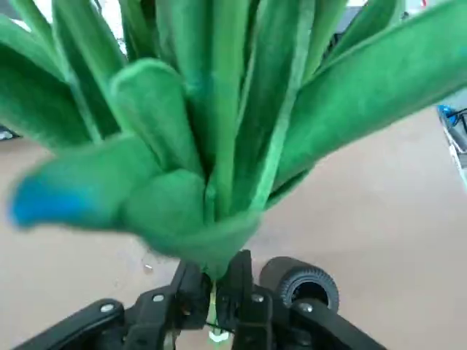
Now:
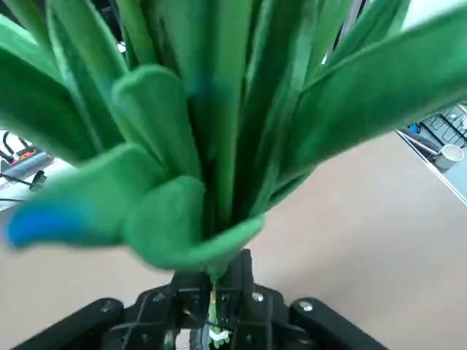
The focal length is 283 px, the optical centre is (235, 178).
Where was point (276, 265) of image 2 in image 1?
[317, 235]
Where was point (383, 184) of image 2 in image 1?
[422, 193]
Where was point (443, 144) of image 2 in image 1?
out of view
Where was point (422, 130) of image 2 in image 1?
[459, 122]
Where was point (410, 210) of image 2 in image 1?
[434, 221]
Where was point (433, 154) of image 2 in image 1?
[460, 153]
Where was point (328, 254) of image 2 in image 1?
[359, 238]
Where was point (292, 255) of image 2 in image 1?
[331, 231]
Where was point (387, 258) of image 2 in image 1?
[403, 253]
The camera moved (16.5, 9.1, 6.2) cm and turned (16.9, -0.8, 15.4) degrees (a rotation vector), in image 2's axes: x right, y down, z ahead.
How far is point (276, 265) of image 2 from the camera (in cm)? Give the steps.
In image 1: (317, 235)
Lens distortion: small
Without the rotation = (317, 235) rotated by (-16.9, 0.8, -15.4) degrees = (355, 301)
Disparity in x = 355 - 276 = 79 px
Pixels from centre = 355 - 235 = 120 px
Depth = (focal length · move right - pixels from centre · move ahead) / disparity = (283 · 16.5 - 120 · 6.2) / 79 = (4669.5 - 744) / 79 = 3925.5 / 79 = 49.7 cm
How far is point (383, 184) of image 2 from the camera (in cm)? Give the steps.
In image 1: (422, 193)
Lens distortion: small
Without the rotation = (422, 193) rotated by (-16.9, 0.8, -15.4) degrees = (443, 225)
Disparity in x = 443 - 383 = 60 px
Pixels from centre = 443 - 235 = 208 px
Depth = (focal length · move right - pixels from centre · move ahead) / disparity = (283 · 16.5 - 208 · 6.2) / 60 = (4669.5 - 1289.6) / 60 = 3379.9 / 60 = 56.3 cm
